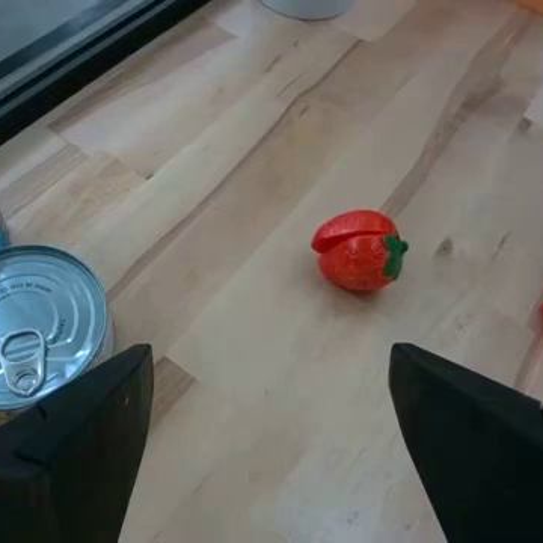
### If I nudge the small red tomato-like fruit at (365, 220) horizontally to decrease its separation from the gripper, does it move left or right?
left

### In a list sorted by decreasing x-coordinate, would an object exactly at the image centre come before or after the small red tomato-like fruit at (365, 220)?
after

